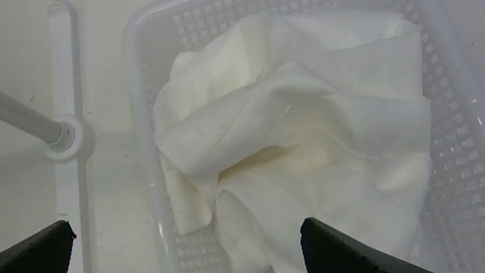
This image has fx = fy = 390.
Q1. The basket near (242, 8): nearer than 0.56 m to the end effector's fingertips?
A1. yes

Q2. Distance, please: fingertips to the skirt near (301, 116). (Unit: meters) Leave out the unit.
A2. 0.176

